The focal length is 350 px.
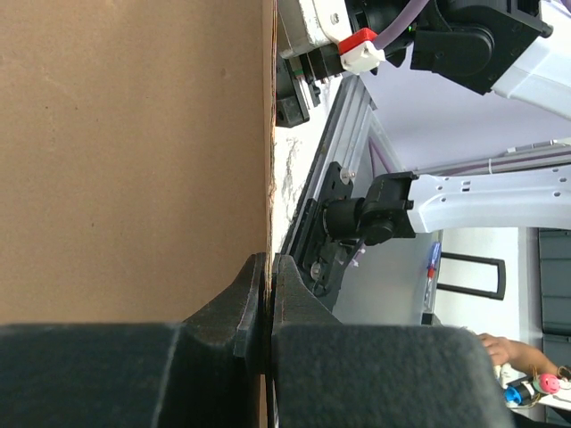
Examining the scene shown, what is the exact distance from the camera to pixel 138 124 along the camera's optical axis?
0.563 ft

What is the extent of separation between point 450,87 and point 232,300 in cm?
67.8

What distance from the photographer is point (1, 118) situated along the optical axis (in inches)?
6.55

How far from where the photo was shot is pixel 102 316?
0.167 metres

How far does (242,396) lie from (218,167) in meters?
0.114

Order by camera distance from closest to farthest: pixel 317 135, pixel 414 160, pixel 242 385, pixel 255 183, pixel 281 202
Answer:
pixel 242 385 < pixel 255 183 < pixel 281 202 < pixel 317 135 < pixel 414 160

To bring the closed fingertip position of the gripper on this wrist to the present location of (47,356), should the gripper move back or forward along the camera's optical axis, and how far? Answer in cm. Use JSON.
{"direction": "back", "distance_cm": 11.7}

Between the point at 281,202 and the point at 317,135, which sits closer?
the point at 281,202

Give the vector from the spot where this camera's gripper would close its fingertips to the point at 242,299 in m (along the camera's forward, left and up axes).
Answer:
(-0.055, 0.006, -0.003)

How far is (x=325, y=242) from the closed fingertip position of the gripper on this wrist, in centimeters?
39.4

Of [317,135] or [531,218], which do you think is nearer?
[531,218]

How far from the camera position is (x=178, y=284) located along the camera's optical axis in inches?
6.46

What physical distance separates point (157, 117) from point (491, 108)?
0.666 metres

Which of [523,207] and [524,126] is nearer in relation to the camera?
[523,207]

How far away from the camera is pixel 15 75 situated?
0.168 metres

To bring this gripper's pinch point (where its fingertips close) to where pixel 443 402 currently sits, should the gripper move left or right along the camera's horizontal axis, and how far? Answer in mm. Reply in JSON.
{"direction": "right", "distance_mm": 20}

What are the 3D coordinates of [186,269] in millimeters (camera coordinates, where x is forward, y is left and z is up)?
(163, 48, -24)

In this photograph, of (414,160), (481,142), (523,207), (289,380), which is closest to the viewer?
(289,380)

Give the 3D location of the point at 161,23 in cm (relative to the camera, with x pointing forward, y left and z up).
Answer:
(17.3, 6.4, 9.8)

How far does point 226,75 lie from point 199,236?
78mm

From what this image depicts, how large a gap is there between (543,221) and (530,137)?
1.302 feet

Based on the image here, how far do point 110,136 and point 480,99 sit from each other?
2.179 feet

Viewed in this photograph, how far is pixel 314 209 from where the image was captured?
53.0 cm

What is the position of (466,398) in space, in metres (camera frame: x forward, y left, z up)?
(0.030, -0.015, -0.015)

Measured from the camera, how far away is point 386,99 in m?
0.699

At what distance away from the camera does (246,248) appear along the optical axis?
6.14 inches

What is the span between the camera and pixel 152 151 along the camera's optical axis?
0.559ft
